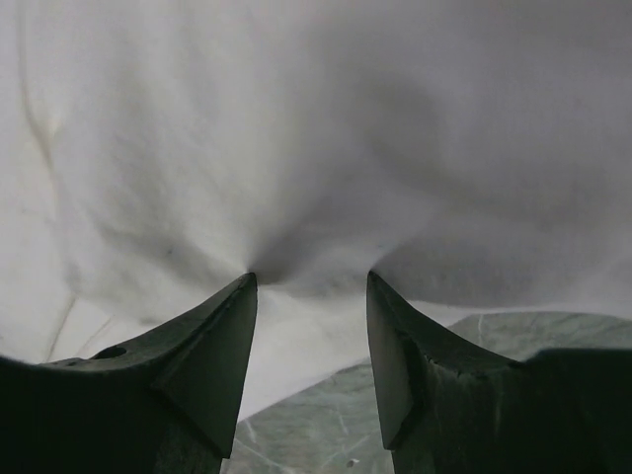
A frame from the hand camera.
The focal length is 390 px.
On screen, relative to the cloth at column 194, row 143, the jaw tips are lower.
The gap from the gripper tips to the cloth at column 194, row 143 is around 65mm.
